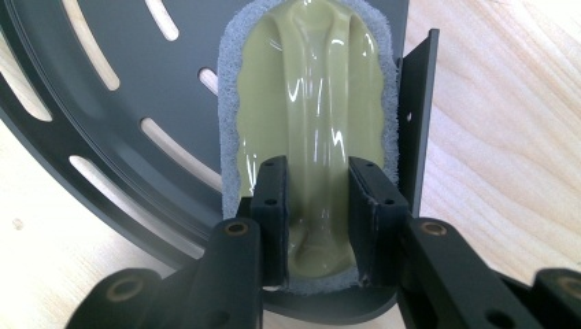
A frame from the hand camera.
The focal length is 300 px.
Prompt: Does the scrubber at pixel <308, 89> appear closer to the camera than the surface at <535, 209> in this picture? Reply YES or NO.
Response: YES

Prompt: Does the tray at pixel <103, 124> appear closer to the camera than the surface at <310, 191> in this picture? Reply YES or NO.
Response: NO

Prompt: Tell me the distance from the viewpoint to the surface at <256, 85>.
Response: 0.112 m

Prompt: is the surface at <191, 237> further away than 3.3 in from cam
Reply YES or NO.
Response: YES

